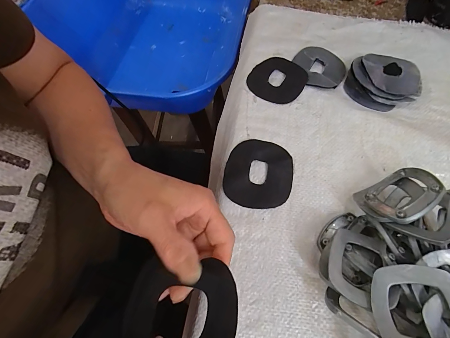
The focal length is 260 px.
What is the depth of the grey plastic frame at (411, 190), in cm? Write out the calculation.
Edge pixels: (369, 215), (437, 178)
Physical size ≈ 7.5 cm
Size in pixels = √((437 − 369)² + (215 − 178)²) = 77 px
Depth = focal length × physical size ÷ size in pixels = 260 × 7.5 ÷ 77 = 25.3 cm
